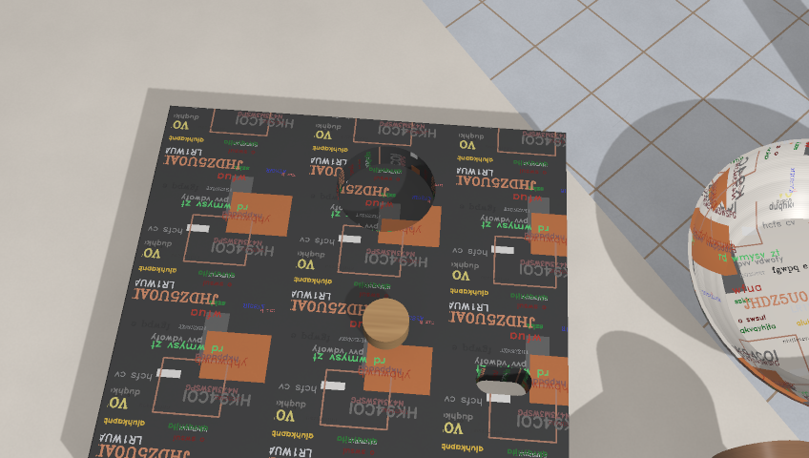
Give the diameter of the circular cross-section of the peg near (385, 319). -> About 1.6 cm
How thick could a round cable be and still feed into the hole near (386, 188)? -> About 3.6 cm
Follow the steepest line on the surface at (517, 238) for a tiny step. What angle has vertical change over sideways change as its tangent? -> About 0°
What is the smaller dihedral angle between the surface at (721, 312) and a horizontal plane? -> About 44°
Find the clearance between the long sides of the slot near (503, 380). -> About 0.9 cm
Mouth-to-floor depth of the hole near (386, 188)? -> About 1.2 cm
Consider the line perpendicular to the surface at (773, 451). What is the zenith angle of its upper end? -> About 10°
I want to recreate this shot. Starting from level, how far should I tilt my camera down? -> About 62°
